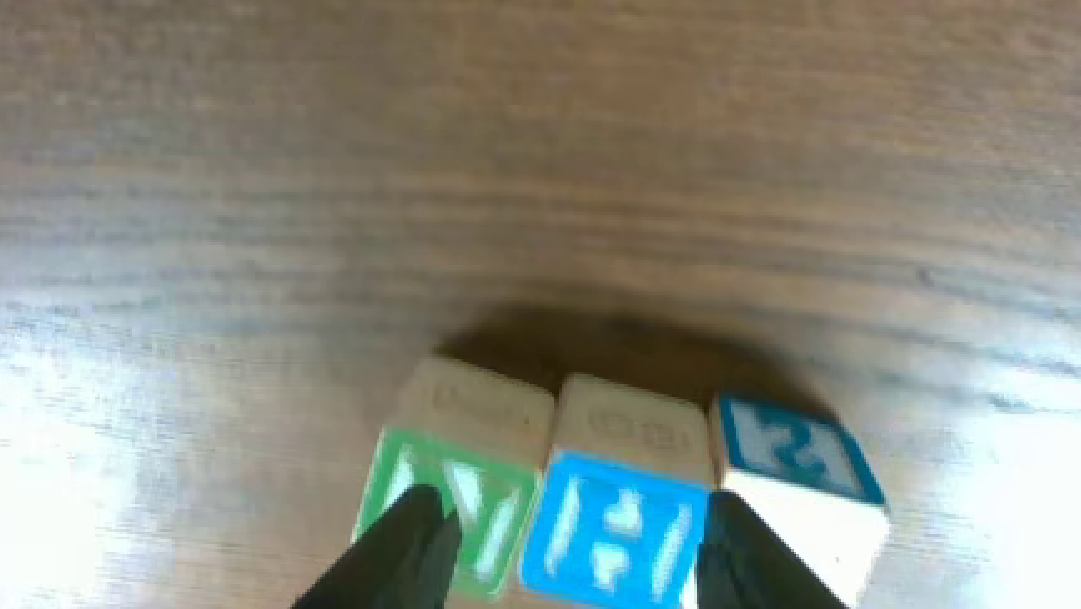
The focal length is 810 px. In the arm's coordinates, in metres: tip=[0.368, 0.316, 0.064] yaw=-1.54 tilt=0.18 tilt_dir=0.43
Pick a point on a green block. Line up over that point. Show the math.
Green block: at (488, 485)
Going straight down, the gripper lands at: (594, 309)
Offset right in the image ≈ -0.017 m
Offset up in the image ≈ -0.022 m
Image right, in the arm's axes = (cos(yaw), sin(yaw)) = (cos(-1.54), sin(-1.54)) = (0.031, -1.000)
Image up, in the arm's axes = (-sin(yaw), cos(yaw)) = (1.000, 0.031)
Move = offset right × image right + offset up × image up = -0.017 × (0.031, -1.000) + (-0.022) × (1.000, 0.031) = (-0.023, 0.016) m
New position = tip + move = (0.368, 0.316) + (-0.023, 0.016) = (0.345, 0.332) m
Length of the move = √((-0.023)² + 0.016²) = 0.028 m
Lined up already (within 0.02 m)? 0.028 ≥ 0.02, so no
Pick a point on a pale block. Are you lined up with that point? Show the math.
Pale block: at (787, 457)
Going straight down, the gripper lands at: (594, 309)
Offset right in the image ≈ 0.037 m
Offset up in the image ≈ -0.021 m
Image right, in the arm's axes = (cos(yaw), sin(yaw)) = (cos(-1.54), sin(-1.54)) = (0.031, -1.000)
Image up, in the arm's axes = (-sin(yaw), cos(yaw)) = (1.000, 0.031)
Move = offset right × image right + offset up × image up = 0.037 × (0.031, -1.000) + (-0.021) × (1.000, 0.031) = (-0.020, -0.038) m
New position = tip + move = (0.368, 0.316) + (-0.020, -0.038) = (0.348, 0.278) m
Length of the move = √((-0.020)² + (-0.038)²) = 0.043 m
Lined up (within 0.02 m)? 0.043 ≥ 0.02, so no
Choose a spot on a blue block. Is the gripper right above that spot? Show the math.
Blue block: at (620, 520)
Going straight down, the gripper lands at: (594, 309)
Offset right in the image ≈ 0.007 m
Offset up in the image ≈ -0.028 m
Image right, in the arm's axes = (cos(yaw), sin(yaw)) = (cos(-1.54), sin(-1.54)) = (0.031, -1.000)
Image up, in the arm's axes = (-sin(yaw), cos(yaw)) = (1.000, 0.031)
Move = offset right × image right + offset up × image up = 0.007 × (0.031, -1.000) + (-0.028) × (1.000, 0.031) = (-0.028, -0.008) m
New position = tip + move = (0.368, 0.316) + (-0.028, -0.008) = (0.340, 0.308) m
Length of the move = √((-0.028)² + (-0.008)²) = 0.029 m
Lined up (within 0.02 m)? 0.029 ≥ 0.02, so no
